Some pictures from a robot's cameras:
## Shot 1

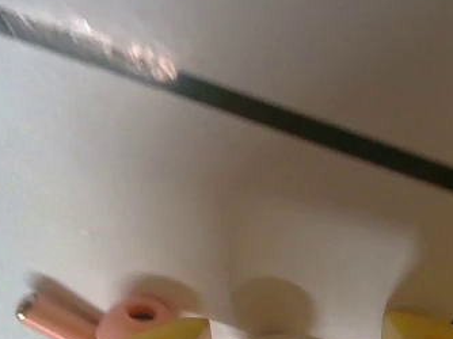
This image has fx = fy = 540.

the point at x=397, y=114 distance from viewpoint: 68 millimetres
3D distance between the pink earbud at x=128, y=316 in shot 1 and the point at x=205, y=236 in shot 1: 23 millimetres
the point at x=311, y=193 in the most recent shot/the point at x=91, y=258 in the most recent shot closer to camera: the point at x=311, y=193 in the most recent shot
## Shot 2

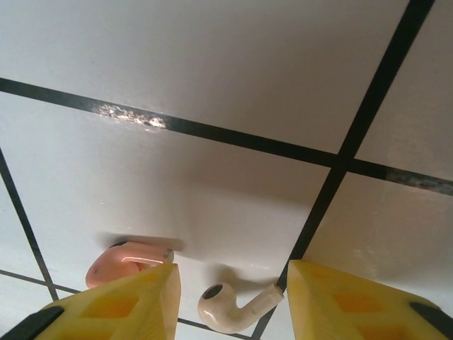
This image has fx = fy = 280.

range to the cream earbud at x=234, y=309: 99 millimetres
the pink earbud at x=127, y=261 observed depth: 98 millimetres
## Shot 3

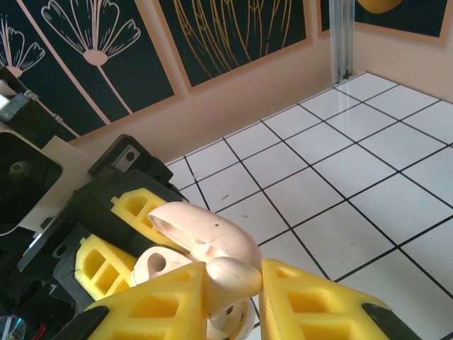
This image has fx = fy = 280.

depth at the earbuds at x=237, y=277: 80 millimetres
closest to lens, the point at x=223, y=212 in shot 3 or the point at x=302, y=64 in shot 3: the point at x=223, y=212 in shot 3
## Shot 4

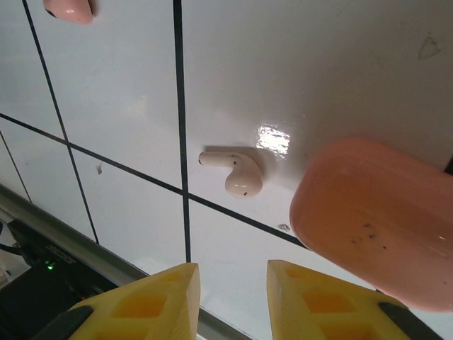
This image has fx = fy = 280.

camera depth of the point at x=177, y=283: 75 millimetres
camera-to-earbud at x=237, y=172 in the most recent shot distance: 117 millimetres
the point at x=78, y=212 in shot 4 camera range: 235 millimetres
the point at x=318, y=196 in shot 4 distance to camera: 89 millimetres
